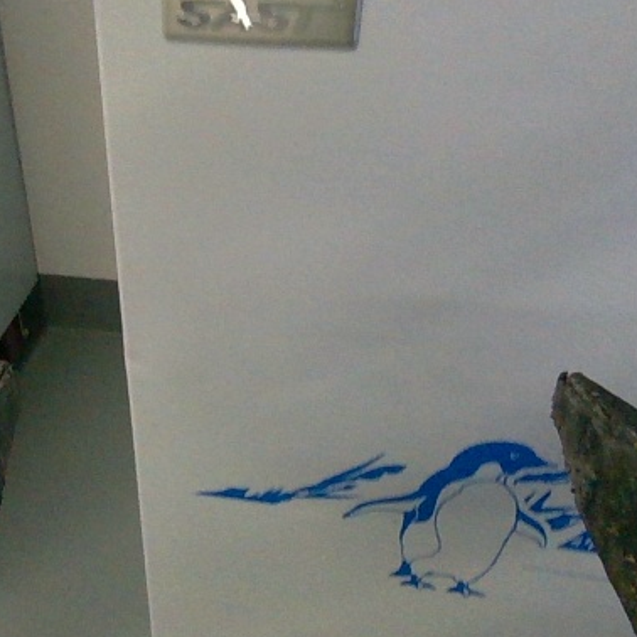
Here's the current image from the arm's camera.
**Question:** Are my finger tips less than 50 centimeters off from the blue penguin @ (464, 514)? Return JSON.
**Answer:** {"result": true}

